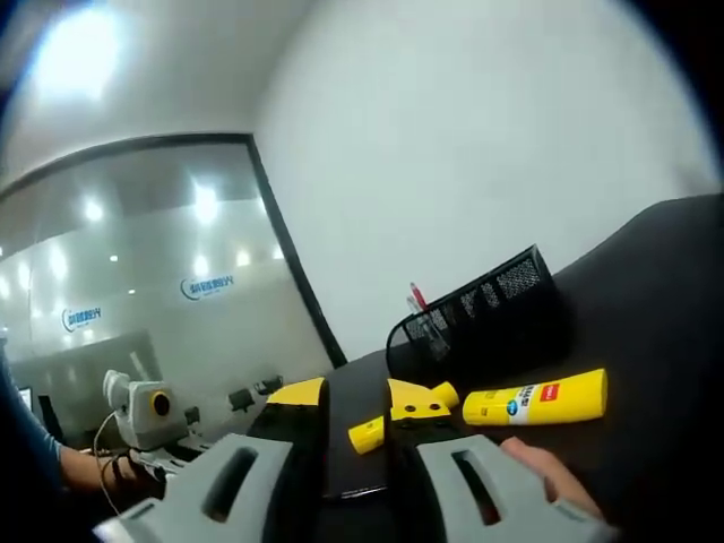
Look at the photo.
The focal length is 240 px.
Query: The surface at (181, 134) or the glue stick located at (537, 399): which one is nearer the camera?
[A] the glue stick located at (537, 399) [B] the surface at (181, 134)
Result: A
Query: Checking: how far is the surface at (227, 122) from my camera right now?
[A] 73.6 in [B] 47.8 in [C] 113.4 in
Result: B
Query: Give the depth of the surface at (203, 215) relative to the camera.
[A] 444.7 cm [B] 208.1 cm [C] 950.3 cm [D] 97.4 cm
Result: D
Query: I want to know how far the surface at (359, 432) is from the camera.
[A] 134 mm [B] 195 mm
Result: B
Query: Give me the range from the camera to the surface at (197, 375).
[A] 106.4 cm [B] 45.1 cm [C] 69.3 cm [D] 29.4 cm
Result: C
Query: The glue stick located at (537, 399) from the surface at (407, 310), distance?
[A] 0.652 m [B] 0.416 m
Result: A
